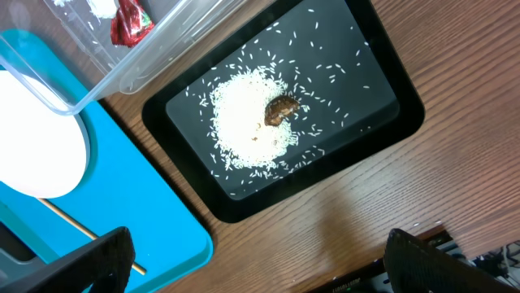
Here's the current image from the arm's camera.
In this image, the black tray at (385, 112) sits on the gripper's right.
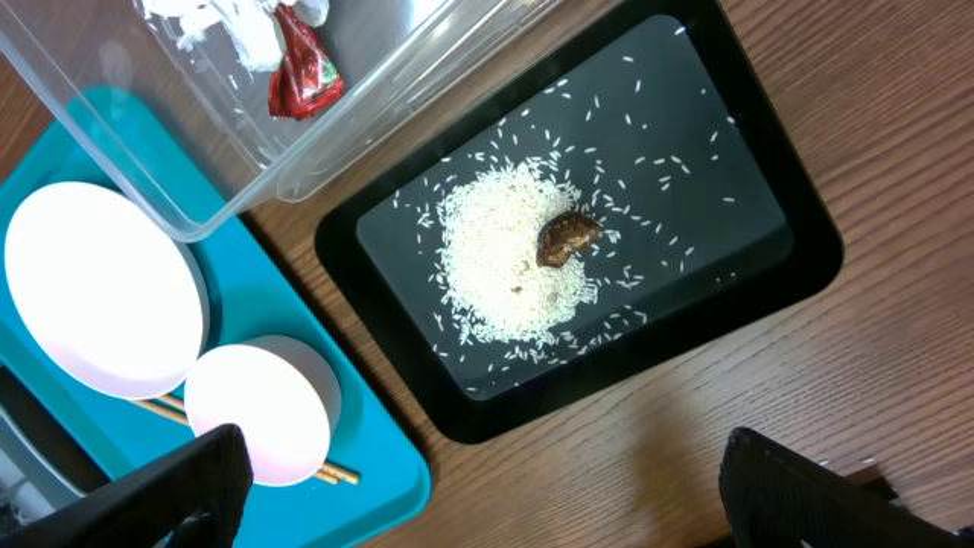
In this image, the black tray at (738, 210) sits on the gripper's right.
